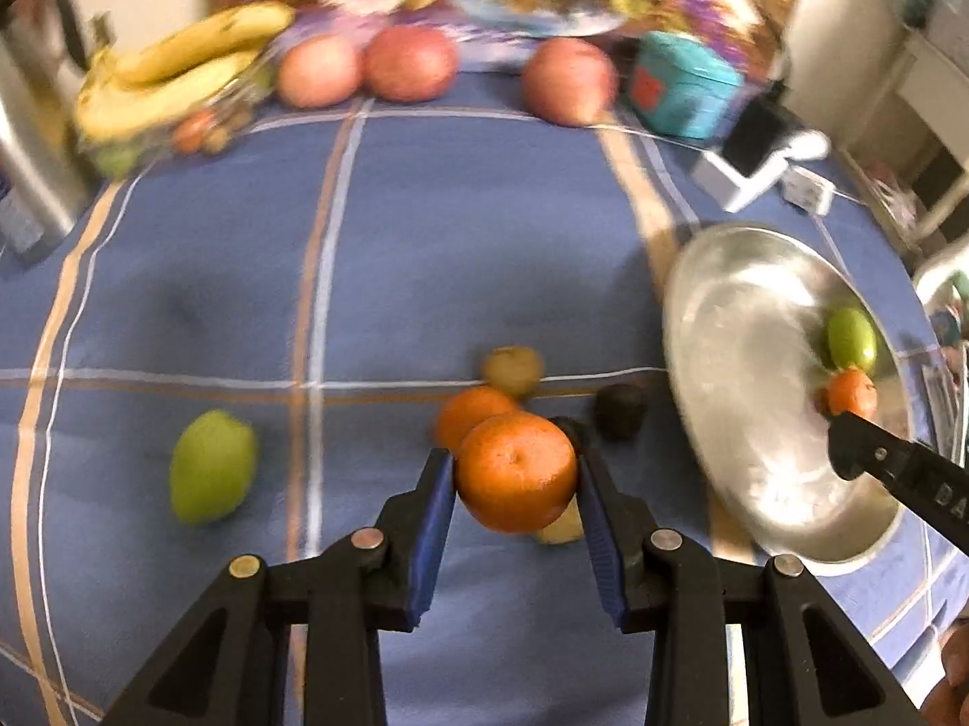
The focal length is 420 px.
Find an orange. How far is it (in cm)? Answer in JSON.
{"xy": [516, 468], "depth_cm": 10.8}
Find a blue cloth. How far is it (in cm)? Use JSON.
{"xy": [316, 281], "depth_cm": 21.1}
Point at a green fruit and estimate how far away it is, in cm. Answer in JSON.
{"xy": [214, 459], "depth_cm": 13.5}
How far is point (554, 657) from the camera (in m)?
0.15
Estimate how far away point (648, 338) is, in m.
0.23
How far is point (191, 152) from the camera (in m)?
0.24
